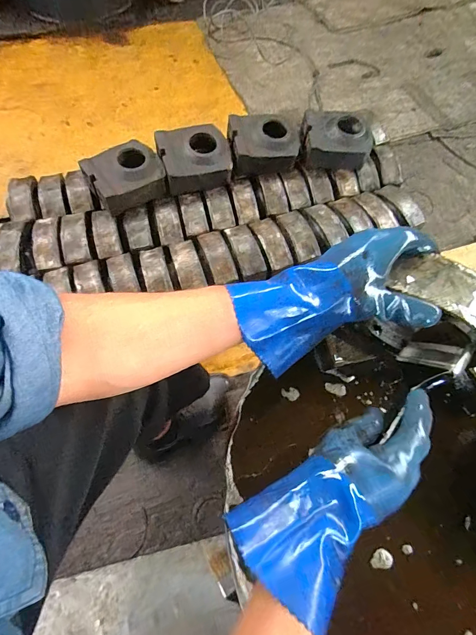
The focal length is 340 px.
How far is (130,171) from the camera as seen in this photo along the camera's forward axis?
0.90 meters

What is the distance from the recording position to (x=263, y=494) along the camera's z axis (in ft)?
0.99

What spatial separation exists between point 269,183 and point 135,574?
1.00 metres

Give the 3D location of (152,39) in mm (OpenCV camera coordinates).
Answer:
(-402, -1307, 1610)

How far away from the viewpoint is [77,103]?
1.40 metres

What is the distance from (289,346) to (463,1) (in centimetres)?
263.6

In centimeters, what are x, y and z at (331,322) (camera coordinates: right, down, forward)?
(9.7, 0.5, 35.6)

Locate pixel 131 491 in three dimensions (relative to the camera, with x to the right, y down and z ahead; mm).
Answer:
(-247, 403, 792)

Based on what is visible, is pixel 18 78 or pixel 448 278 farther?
pixel 18 78

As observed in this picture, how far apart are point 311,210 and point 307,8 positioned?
161.3cm

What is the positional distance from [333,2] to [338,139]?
141.7 centimetres

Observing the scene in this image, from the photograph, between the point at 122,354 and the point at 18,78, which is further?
the point at 18,78

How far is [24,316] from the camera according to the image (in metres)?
0.25

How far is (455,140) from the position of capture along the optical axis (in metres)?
1.38

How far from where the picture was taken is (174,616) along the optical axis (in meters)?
0.69

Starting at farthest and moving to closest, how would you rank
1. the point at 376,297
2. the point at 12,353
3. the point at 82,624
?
the point at 82,624 > the point at 376,297 > the point at 12,353

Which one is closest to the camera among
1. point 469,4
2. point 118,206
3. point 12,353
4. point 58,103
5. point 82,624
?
point 12,353

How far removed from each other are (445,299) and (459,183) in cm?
122.3

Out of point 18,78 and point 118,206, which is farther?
point 18,78

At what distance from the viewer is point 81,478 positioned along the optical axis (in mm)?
366

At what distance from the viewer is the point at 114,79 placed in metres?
1.49

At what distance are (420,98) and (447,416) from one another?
4.815 feet

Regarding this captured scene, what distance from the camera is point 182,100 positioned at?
4.733 ft
